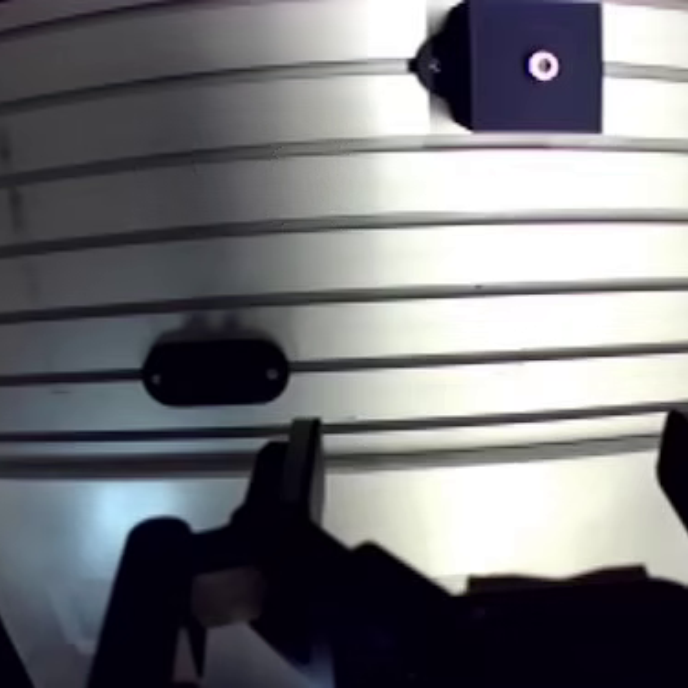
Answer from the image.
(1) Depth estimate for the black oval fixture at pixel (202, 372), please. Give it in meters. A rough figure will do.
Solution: 0.47 meters
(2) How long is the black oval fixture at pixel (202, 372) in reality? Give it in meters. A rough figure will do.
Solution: 0.10 meters
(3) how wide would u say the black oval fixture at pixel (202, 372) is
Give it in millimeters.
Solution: 44 millimeters
